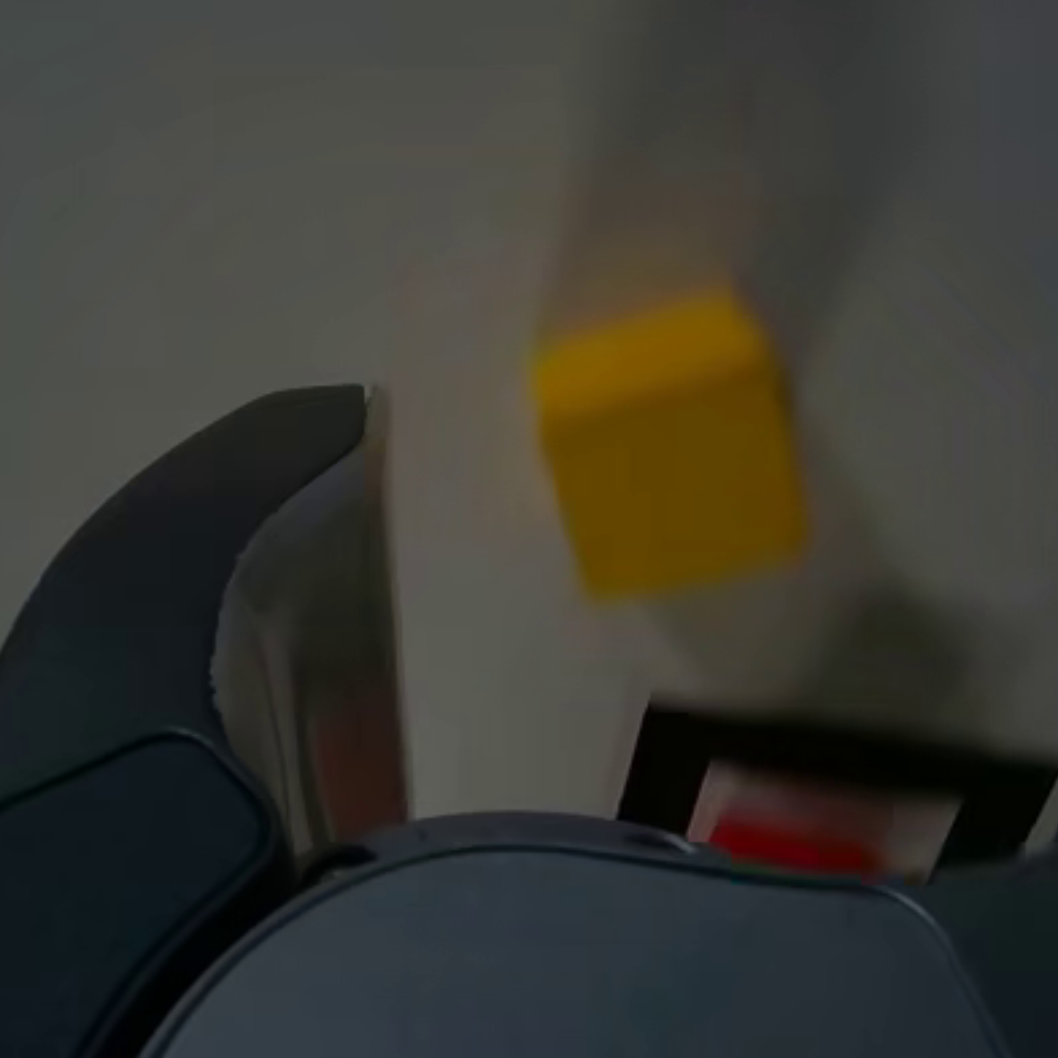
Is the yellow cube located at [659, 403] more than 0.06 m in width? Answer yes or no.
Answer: No.
